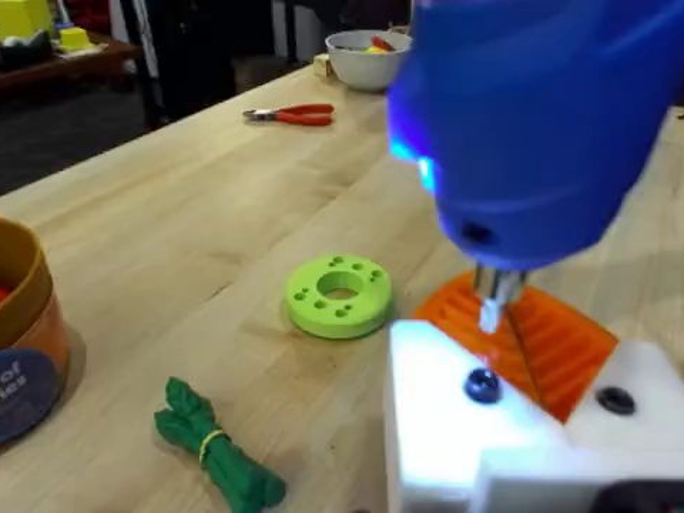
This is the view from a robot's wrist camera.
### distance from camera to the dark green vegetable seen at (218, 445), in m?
It's about 0.300 m away.

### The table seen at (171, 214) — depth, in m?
It's roughly 0.556 m from the lens.

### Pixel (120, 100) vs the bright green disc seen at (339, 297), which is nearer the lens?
The bright green disc seen at (339, 297) is closer.

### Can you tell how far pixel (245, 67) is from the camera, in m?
2.497 m.

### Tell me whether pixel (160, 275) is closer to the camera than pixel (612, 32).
no

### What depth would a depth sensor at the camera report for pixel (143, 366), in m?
About 0.382 m from the camera.

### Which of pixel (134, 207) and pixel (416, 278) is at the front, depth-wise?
Closer: pixel (416, 278)

